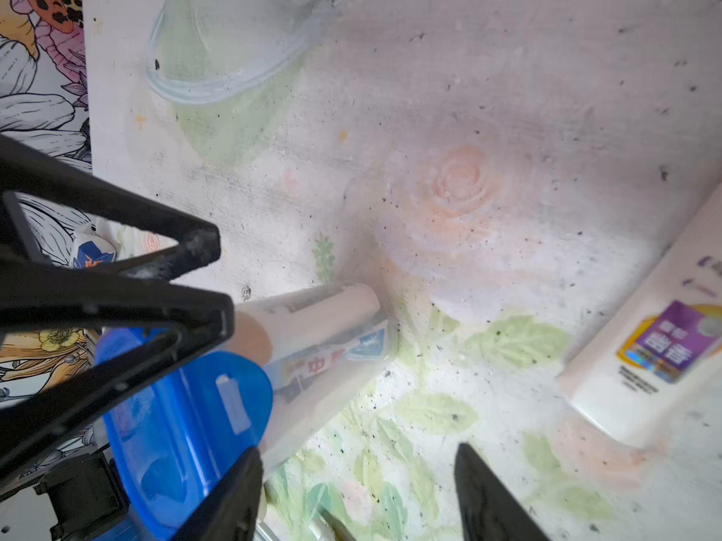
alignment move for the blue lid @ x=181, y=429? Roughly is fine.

The move is 6 cm to the left and 0 cm up.

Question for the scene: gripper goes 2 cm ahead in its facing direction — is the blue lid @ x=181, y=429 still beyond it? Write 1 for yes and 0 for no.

0

